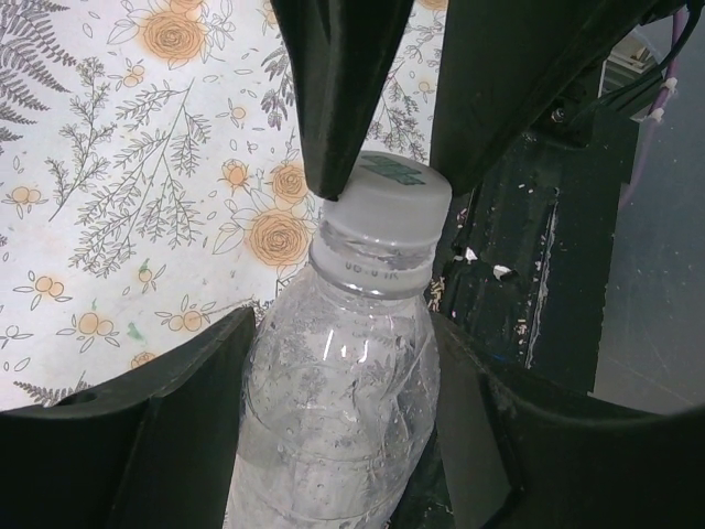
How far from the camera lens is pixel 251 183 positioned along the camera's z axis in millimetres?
300

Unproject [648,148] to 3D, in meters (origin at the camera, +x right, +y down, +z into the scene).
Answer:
(0.269, -0.106, 0.377)

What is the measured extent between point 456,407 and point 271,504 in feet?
0.19

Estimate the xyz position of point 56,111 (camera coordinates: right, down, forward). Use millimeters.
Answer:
(-193, -105, 286)

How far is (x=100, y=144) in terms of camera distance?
0.29m

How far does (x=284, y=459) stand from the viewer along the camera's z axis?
0.11 metres

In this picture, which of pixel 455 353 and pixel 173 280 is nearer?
pixel 455 353

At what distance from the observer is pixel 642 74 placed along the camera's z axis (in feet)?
1.30

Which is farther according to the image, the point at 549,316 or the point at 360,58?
the point at 549,316

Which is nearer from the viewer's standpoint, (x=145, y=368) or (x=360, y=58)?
(x=360, y=58)

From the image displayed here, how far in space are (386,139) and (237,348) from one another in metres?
0.24

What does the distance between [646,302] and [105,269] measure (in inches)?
15.64

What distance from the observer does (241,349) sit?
0.430ft

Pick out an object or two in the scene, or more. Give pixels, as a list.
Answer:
- clear bottle (336,408)

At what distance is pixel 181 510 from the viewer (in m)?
0.09

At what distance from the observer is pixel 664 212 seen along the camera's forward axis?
36.4cm

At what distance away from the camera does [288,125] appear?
0.32m

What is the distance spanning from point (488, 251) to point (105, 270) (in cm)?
26.6
